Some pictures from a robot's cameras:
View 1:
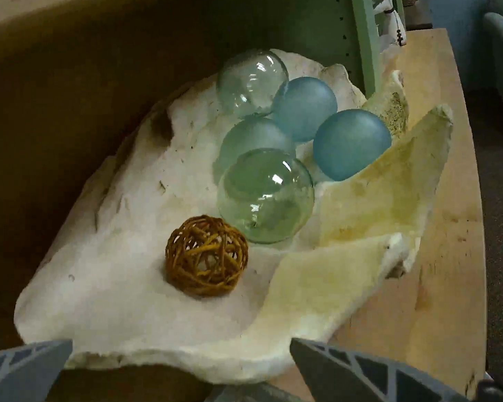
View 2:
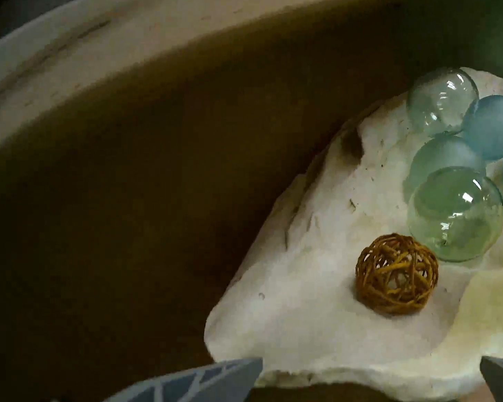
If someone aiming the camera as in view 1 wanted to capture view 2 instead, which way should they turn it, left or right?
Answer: left
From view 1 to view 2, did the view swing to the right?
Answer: no
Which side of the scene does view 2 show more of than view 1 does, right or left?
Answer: left
